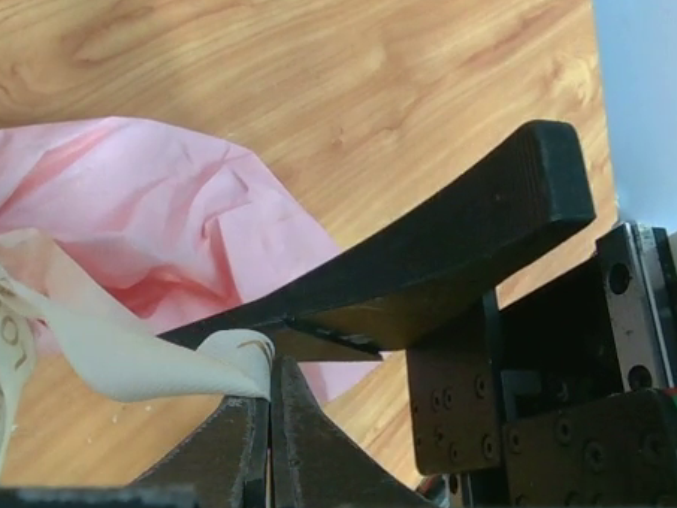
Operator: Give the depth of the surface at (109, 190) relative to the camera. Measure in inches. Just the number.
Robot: 9.0
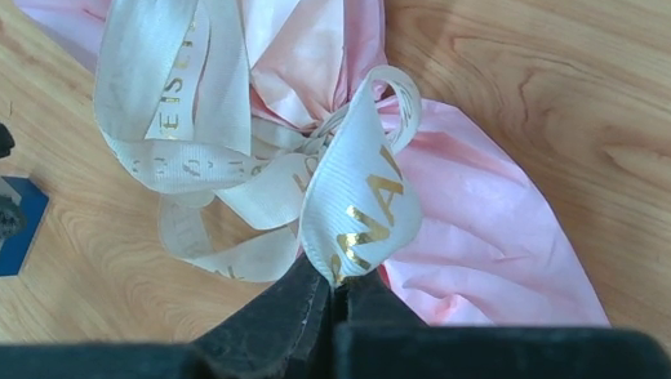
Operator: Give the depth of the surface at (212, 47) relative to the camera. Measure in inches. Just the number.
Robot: 8.7
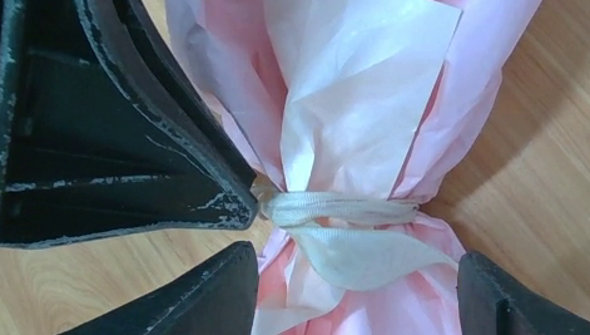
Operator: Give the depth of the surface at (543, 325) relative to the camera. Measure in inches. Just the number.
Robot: 3.2
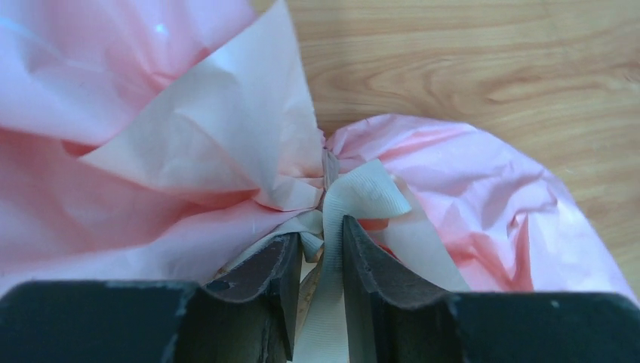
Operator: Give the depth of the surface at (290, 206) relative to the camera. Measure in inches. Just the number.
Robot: 5.3
